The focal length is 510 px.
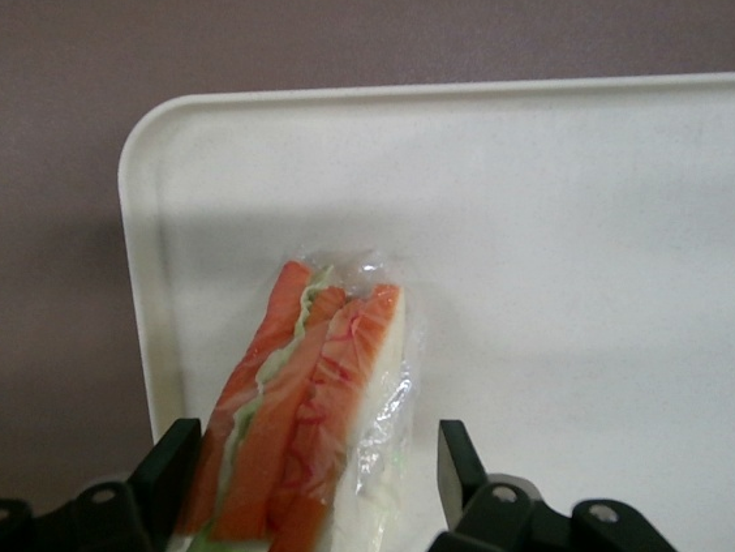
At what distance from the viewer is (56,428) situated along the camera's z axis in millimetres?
233

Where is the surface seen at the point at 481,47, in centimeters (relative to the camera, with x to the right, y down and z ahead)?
(4.5, -9.0, 19.9)

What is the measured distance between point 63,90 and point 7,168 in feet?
0.14

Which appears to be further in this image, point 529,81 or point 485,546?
point 529,81

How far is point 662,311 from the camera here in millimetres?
219

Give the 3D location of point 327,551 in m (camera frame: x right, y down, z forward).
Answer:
(-0.010, 0.069, 0.126)

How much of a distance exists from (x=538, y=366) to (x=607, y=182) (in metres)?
0.08

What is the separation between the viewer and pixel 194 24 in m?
0.20

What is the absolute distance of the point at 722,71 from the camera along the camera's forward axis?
0.20m

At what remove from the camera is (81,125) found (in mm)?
206

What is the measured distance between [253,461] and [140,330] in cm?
10.5

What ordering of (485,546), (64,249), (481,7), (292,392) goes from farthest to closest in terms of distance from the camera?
(64,249), (481,7), (292,392), (485,546)

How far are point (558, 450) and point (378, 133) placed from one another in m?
0.16

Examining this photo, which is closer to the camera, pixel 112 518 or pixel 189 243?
pixel 112 518

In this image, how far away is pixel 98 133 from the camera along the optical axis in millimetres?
206

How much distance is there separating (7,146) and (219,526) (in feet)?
0.60

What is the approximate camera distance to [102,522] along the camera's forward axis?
0.330ft

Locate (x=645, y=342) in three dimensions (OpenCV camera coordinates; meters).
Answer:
(0.122, 0.029, 0.222)

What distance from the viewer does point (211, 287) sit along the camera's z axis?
0.22m

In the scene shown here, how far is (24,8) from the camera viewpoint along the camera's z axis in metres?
0.20

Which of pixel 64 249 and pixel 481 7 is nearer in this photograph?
pixel 481 7

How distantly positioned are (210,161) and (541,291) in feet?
0.49

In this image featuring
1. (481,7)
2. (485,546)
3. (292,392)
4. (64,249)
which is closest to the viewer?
(485,546)
